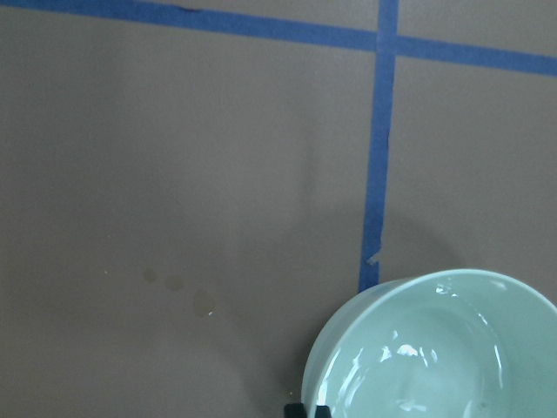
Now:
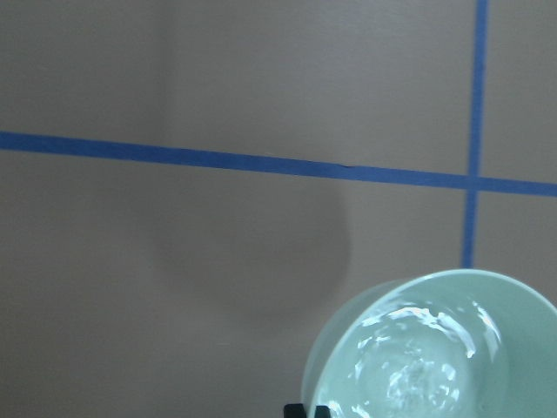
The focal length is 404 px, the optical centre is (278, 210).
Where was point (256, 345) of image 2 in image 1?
out of view
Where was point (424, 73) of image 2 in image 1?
out of view
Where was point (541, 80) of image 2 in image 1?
out of view
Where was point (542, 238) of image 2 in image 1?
[438, 127]
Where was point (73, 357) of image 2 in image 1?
out of view
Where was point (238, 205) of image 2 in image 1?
out of view
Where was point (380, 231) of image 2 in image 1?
[167, 96]
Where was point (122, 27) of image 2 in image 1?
out of view
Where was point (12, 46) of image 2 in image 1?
out of view
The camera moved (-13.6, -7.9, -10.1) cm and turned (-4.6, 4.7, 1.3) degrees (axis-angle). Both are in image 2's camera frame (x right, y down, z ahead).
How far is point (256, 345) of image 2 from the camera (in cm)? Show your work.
Same point in image 1: out of view, so can't triangulate
Depth ~ 26.5 cm
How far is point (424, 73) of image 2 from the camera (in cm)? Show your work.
Same point in image 1: out of view, so can't triangulate
Depth ~ 27.4 cm
